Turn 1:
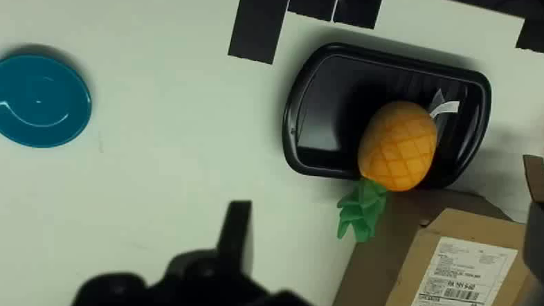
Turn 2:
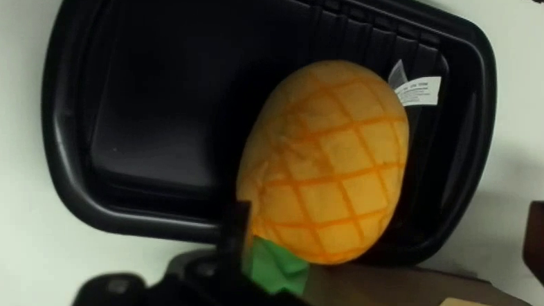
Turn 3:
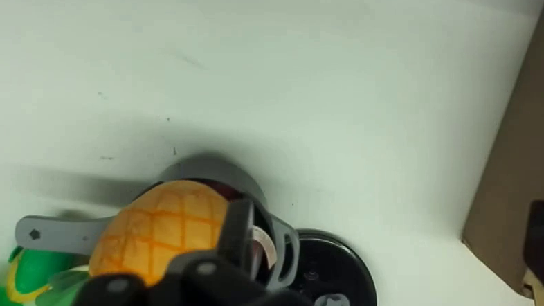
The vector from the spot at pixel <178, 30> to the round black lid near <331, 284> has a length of 252 mm.
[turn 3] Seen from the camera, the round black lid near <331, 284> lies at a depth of 442 mm.
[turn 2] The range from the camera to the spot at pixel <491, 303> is 247 mm.
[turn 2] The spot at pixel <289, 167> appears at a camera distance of 225 mm.
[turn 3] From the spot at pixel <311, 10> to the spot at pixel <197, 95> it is 118 mm.
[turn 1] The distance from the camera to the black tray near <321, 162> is 594 mm.
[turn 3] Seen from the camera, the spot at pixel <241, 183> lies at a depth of 409 mm.
